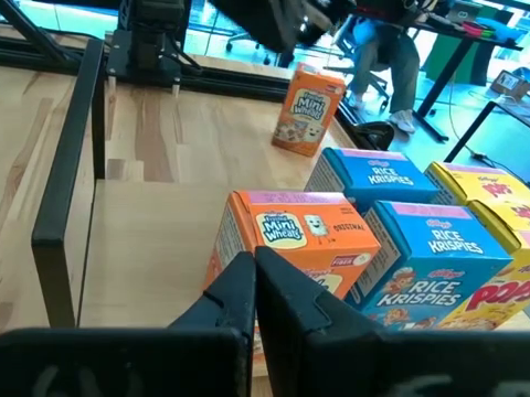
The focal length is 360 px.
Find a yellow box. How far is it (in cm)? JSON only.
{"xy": [528, 226], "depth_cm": 22.6}
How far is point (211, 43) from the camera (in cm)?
330.5
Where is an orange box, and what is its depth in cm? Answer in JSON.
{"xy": [317, 88], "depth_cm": 50.2}
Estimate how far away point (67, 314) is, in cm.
16.6
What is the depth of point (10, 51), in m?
0.59
